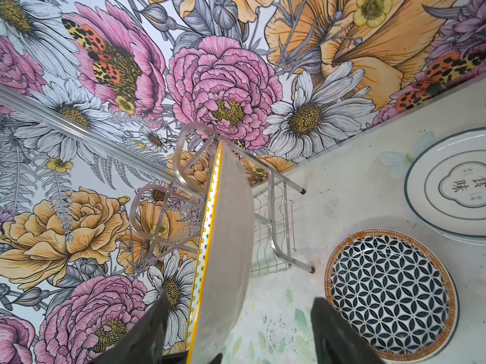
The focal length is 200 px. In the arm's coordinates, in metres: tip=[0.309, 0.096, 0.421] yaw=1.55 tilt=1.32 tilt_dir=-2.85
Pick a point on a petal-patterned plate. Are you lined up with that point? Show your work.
Petal-patterned plate: at (390, 290)
Where the gripper would land if it went straight down: (453, 353)
Offset right in the image ≈ -0.042 m
Offset up in the image ≈ 0.090 m
Image right, in the arm's axes = (cos(yaw), sin(yaw)) = (cos(1.55), sin(1.55)) = (0.021, 1.000)
Image up, in the arm's axes = (-sin(yaw), cos(yaw)) = (-1.000, 0.021)
Move = offset right × image right + offset up × image up = -0.042 × (0.021, 1.000) + 0.090 × (-1.000, 0.021) = (-0.091, -0.040) m
Goal = tip + move = (0.309, 0.096) + (-0.091, -0.040) = (0.218, 0.056) m
Length of the move = √((-0.091)² + (-0.040)²) = 0.099 m
Lined up (within 0.02 m)? 0.099 ≥ 0.02, so no
